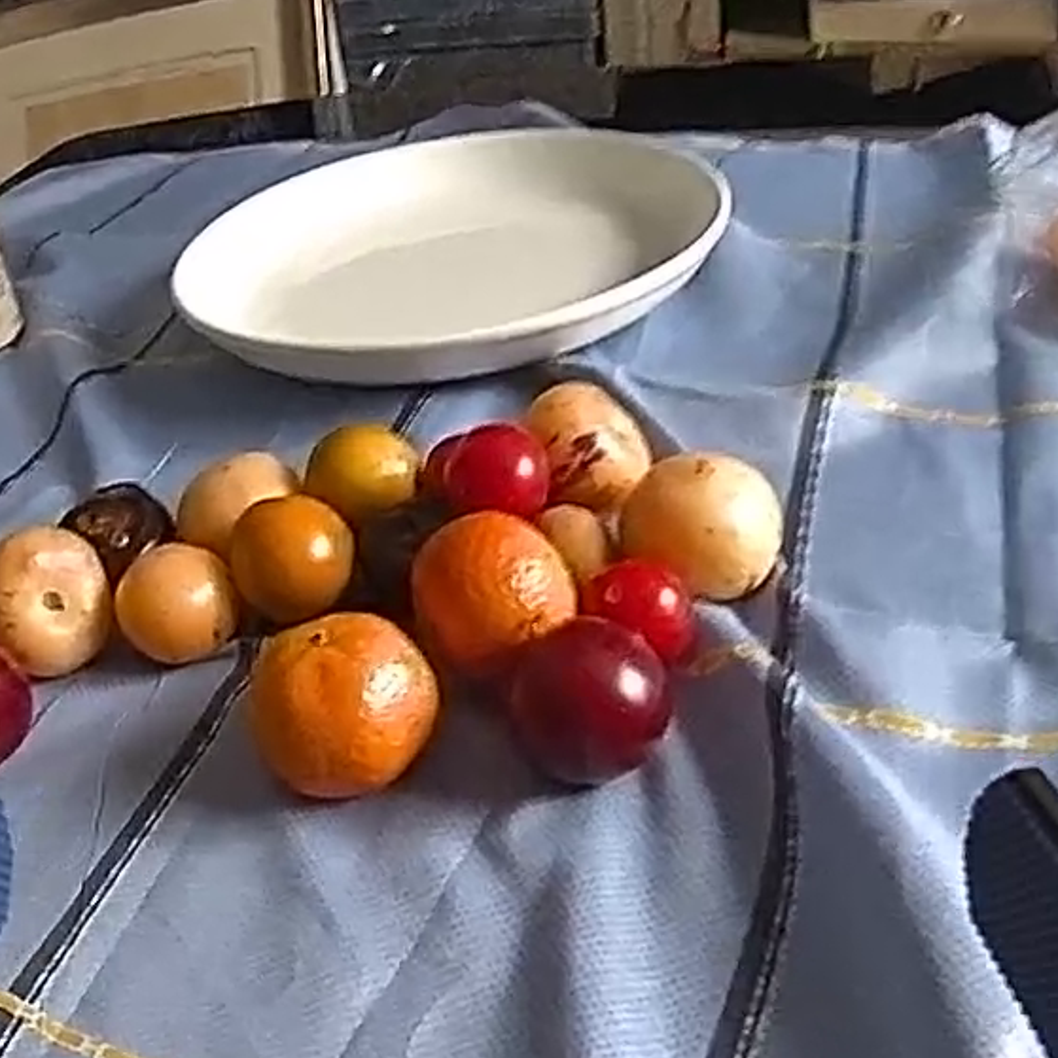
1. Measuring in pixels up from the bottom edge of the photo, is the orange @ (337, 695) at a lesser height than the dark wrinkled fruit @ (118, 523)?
yes
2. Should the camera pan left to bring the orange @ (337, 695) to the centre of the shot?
yes
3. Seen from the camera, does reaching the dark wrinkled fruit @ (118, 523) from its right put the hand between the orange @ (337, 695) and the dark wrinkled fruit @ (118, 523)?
yes
